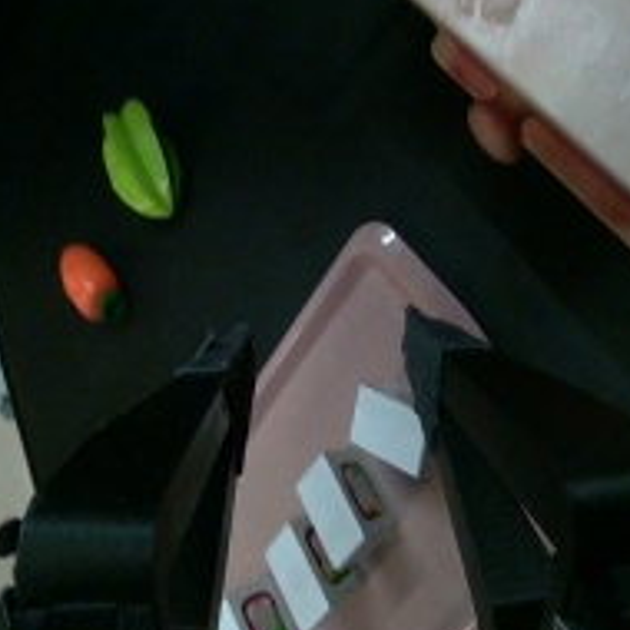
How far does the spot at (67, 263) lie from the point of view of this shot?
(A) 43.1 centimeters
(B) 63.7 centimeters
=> (A)
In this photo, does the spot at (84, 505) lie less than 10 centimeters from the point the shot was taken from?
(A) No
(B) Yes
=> (B)
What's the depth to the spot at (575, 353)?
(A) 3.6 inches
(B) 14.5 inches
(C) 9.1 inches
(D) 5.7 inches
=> (C)
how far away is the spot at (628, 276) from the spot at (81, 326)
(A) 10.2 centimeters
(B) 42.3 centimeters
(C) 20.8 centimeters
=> (B)
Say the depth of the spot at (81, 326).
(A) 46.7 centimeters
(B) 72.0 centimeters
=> (A)
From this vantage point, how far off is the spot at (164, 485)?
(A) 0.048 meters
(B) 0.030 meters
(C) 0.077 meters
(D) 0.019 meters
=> (C)
